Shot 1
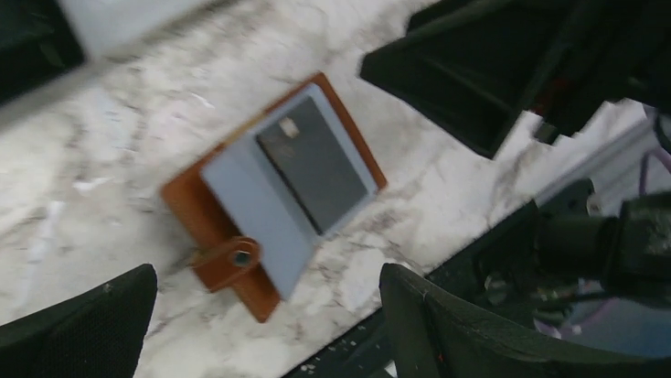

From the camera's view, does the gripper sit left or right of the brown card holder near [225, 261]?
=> right
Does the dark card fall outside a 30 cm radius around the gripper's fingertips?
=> Nope.
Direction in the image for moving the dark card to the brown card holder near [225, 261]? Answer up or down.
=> down
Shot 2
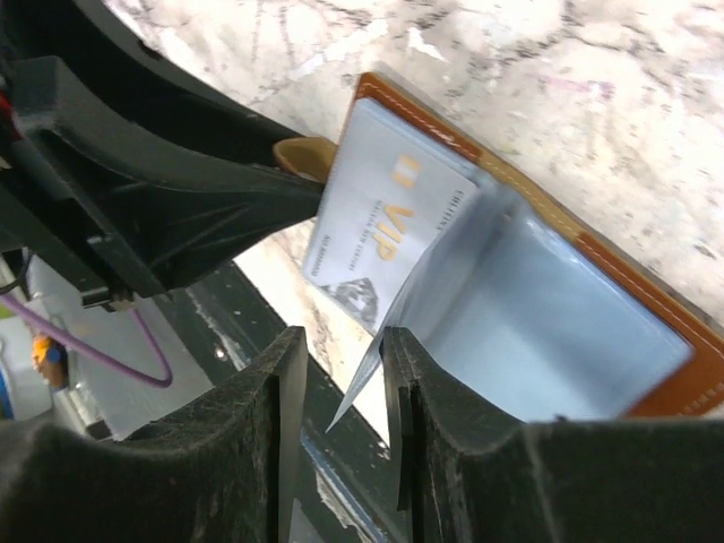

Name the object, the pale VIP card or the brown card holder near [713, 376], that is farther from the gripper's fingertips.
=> brown card holder
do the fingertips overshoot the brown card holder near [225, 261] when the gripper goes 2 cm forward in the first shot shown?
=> Nope.
